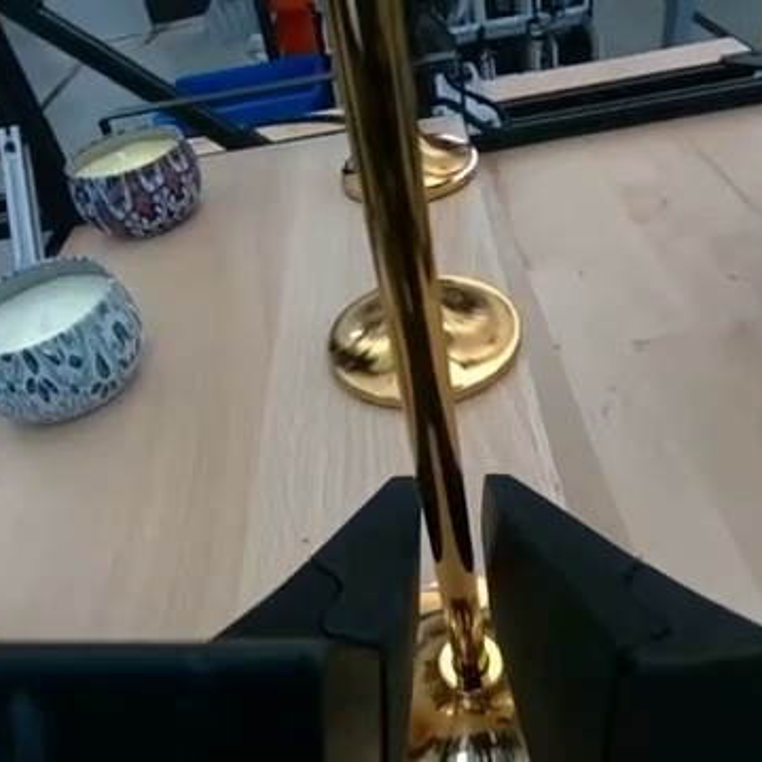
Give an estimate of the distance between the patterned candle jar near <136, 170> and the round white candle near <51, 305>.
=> 3.7 inches.
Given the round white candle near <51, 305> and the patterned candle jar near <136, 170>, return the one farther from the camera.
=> The patterned candle jar.
